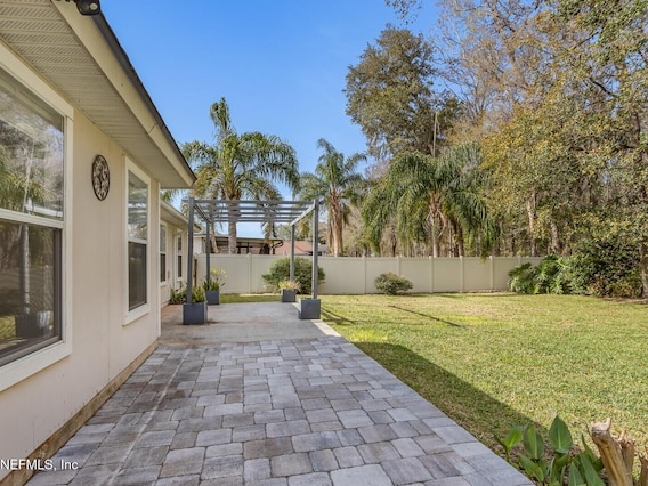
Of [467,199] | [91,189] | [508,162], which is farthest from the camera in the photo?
[467,199]

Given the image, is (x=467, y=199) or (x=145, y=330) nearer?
(x=145, y=330)

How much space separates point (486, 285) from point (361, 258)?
5.62 meters

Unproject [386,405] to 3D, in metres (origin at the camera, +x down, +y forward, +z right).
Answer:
(1.47, 3.38, 0.56)

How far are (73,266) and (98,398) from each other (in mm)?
1265

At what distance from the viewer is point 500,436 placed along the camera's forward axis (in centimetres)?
299

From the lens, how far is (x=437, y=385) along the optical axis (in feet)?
13.7

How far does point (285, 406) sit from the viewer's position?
11.1ft

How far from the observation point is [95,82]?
8.48ft

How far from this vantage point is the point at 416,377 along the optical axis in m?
4.46

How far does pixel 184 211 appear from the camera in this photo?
56.8 feet

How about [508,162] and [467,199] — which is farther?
[467,199]

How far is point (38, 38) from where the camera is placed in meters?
2.07

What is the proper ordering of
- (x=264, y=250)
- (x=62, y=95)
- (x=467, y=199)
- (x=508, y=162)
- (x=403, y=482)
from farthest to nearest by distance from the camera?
1. (x=264, y=250)
2. (x=467, y=199)
3. (x=508, y=162)
4. (x=62, y=95)
5. (x=403, y=482)

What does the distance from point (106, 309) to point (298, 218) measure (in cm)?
655

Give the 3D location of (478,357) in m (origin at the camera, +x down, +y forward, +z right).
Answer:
(1.66, 5.41, 2.24)

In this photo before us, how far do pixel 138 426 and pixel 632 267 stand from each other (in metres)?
15.6

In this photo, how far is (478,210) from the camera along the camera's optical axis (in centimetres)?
1387

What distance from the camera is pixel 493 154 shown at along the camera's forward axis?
12194 mm

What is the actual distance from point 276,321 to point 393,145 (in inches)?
659

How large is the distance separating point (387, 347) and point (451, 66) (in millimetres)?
18430

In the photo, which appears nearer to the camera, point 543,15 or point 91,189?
point 91,189

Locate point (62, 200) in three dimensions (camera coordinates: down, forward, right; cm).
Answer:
(-32, 275, -196)
